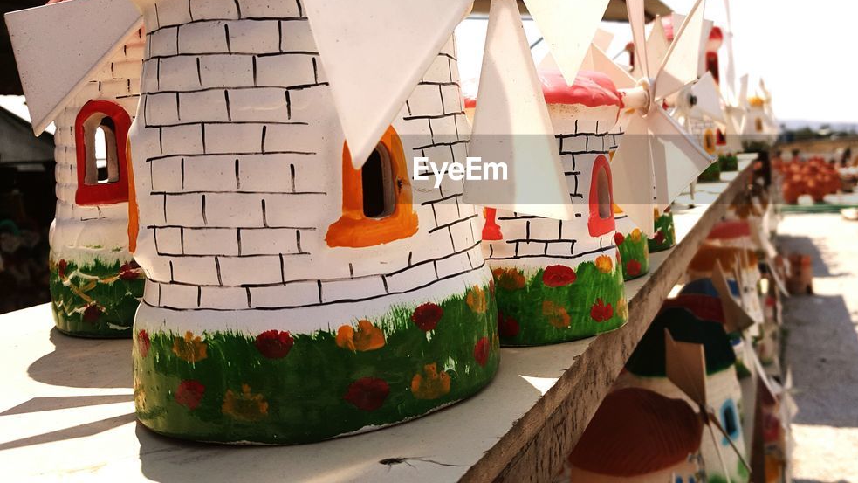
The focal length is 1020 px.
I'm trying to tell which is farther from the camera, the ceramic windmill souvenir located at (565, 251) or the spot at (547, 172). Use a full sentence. Of the ceramic windmill souvenir located at (565, 251) and the spot at (547, 172), the one sitting further away is the ceramic windmill souvenir located at (565, 251).
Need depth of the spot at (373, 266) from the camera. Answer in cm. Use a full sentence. From the lens, the spot at (373, 266) is about 78.8 centimetres away.
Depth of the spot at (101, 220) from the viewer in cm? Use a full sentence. In camera coordinates, the spot at (101, 220) has a depth of 110.1 centimetres.
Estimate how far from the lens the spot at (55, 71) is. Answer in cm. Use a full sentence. The picture puts the spot at (55, 71) at a depth of 98.1 centimetres.
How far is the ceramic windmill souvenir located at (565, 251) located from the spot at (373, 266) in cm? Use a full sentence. The 3D distance between the ceramic windmill souvenir located at (565, 251) and the spot at (373, 266) comes to 25.4 centimetres.
